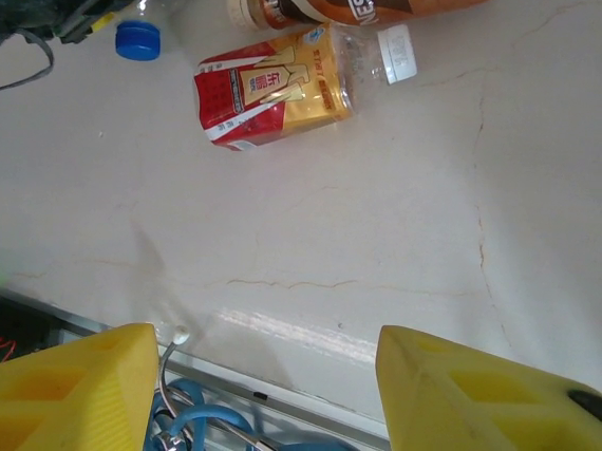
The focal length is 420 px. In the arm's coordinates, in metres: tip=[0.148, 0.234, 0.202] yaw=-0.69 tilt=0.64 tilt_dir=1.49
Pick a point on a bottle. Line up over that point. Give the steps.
Bottle: pixel (265, 92)
Where the gripper would land: (381, 264)
Gap right in the picture ≈ -0.058 m
Gap up in the picture ≈ 0.101 m
Picture right, in the arm's axes = (cos(yaw), sin(yaw)) = (cos(-0.69), sin(-0.69)) = (0.771, -0.637)
Picture up, in the arm's axes = (-sin(yaw), cos(yaw)) = (0.637, 0.771)
Move = gap right × picture right + gap up × picture up = -0.058 × (0.771, -0.637) + 0.101 × (0.637, 0.771) = (0.020, 0.115) m
New position = tip + move = (0.148, 0.234) + (0.020, 0.115) = (0.168, 0.349) m
Length of the move = √(0.020² + 0.115²) = 0.117 m
Lined up to begin with (within 0.02 m)? 0.117 ≥ 0.02, so no
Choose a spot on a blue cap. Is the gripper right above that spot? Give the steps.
Blue cap: pixel (138, 38)
Where the gripper would land: (381, 264)
Gap right in the picture ≈ -0.158 m
Gap up in the picture ≈ 0.154 m
Picture right, in the arm's axes = (cos(yaw), sin(yaw)) = (cos(-0.69), sin(-0.69)) = (0.771, -0.637)
Picture up, in the arm's axes = (-sin(yaw), cos(yaw)) = (0.637, 0.771)
Move = gap right × picture right + gap up × picture up = -0.158 × (0.771, -0.637) + 0.154 × (0.637, 0.771) = (-0.024, 0.219) m
New position = tip + move = (0.148, 0.234) + (-0.024, 0.219) = (0.124, 0.453) m
Length of the move = √((-0.024)² + 0.219²) = 0.220 m
Lined up (within 0.02 m)? 0.220 ≥ 0.02, so no
